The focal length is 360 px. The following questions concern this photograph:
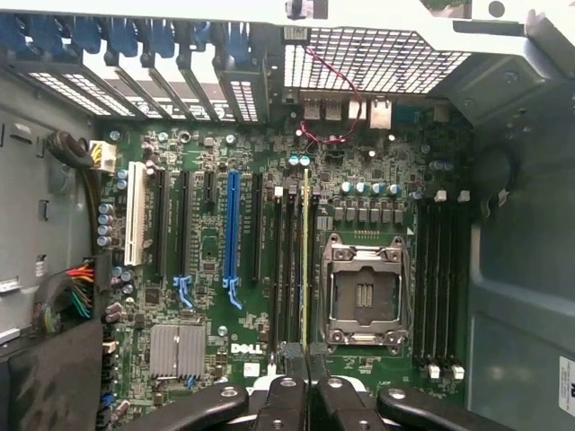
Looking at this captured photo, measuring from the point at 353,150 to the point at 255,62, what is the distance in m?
0.14

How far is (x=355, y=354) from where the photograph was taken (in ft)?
1.00

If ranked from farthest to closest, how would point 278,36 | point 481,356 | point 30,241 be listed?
point 481,356
point 30,241
point 278,36

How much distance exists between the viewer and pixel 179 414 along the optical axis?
0.253 feet

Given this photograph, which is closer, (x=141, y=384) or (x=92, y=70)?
(x=92, y=70)

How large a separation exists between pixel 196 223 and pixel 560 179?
0.26 metres

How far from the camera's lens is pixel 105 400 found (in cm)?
29.2

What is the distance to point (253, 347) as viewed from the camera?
0.996 feet

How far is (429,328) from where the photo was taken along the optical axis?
0.998 feet

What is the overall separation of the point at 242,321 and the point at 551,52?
0.899 feet

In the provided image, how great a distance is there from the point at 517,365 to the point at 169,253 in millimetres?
278

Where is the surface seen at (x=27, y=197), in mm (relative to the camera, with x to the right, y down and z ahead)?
(-169, -15, 228)

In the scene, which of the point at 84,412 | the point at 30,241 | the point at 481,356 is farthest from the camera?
the point at 481,356

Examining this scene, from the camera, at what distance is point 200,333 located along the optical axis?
30.0 cm

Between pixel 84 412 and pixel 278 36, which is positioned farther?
pixel 84 412

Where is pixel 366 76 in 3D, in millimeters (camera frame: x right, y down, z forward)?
(55, -99, 245)

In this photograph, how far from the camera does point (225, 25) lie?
182mm

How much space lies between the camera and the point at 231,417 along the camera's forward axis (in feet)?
0.27

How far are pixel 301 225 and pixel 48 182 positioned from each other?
193 millimetres

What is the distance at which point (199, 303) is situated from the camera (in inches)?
11.95

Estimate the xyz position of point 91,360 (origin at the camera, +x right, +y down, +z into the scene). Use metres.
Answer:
(-0.147, 0.106, 0.264)

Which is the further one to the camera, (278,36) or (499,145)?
(499,145)

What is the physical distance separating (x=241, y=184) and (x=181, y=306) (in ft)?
0.38
